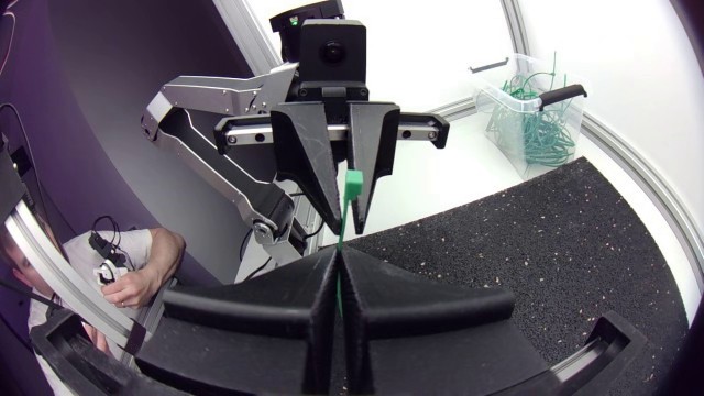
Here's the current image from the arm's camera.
<question>Depth reading at the surface at x=369, y=140 in mm? Roughly is fine.</question>
<answer>121 millimeters</answer>
<question>What distance separates the surface at x=552, y=167 from the camera in mm? Roughly is fine.</question>
<answer>356 millimeters</answer>
<question>How distant is the surface at x=277, y=48 from the surface at x=407, y=56 in mm? Roughly is fine.</question>
<answer>363 millimeters</answer>
<question>Estimate the distance from the camera to the surface at x=418, y=151. In mm, please. Roughly is fine.</question>
<answer>627 millimeters</answer>
<question>Is the surface at x=351, y=76 less than 70 millimeters out from the lens?</question>
<answer>no</answer>
<question>Find the depth of the surface at x=277, y=48. In mm, please. Roughly is fine.</question>
<answer>610 millimeters</answer>
<question>How far would I have to move to get from the surface at x=552, y=167 to the surface at x=418, y=151 in a straight line in mm? Roughly is fine.</question>
<answer>347 millimeters</answer>
<question>So how far away from us is the surface at x=407, y=56 in this picture in mm? Roughly is fine.</question>
<answer>614 millimeters</answer>
